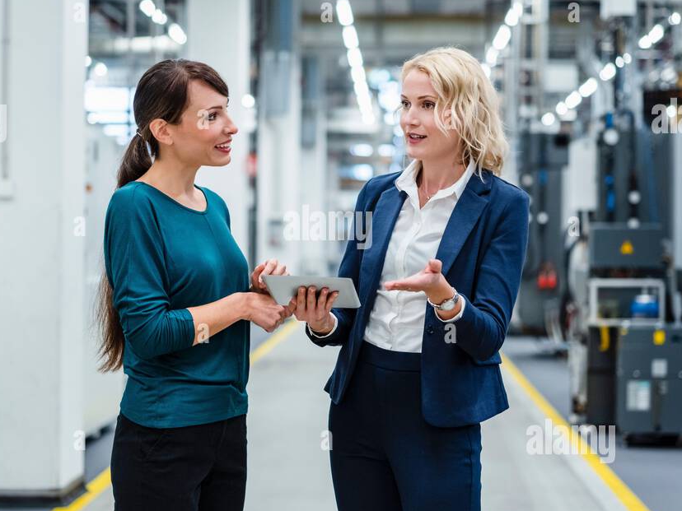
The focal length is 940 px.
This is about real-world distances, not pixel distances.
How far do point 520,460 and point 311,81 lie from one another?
54.8 ft

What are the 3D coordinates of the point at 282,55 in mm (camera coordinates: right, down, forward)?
(-872, -3001, 14117)

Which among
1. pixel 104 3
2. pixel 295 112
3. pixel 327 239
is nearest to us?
pixel 104 3

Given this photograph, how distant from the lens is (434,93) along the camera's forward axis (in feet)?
6.46

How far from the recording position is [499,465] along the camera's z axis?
581 cm

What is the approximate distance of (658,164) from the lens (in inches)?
284

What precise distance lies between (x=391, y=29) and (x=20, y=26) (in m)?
13.6

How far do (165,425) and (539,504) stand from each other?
11.4ft

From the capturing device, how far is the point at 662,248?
6749 millimetres

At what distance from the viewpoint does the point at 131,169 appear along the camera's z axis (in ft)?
6.86

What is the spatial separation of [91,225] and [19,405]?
1.74 meters

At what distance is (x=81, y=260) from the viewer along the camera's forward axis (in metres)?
5.16

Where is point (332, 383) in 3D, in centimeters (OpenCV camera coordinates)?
(-2, 29, 211)

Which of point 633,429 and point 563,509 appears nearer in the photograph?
point 563,509

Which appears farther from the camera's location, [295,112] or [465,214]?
[295,112]

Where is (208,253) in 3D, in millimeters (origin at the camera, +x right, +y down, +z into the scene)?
(-285, -3, 2020)

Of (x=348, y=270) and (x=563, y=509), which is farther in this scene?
(x=563, y=509)

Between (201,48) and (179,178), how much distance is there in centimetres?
776

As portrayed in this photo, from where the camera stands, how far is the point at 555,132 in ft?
37.5

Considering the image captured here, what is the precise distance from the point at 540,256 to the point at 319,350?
9.89 feet

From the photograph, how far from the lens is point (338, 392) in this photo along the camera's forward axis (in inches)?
79.2

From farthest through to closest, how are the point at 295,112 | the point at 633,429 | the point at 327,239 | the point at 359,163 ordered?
the point at 359,163, the point at 327,239, the point at 295,112, the point at 633,429

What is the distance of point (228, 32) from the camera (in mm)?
9456
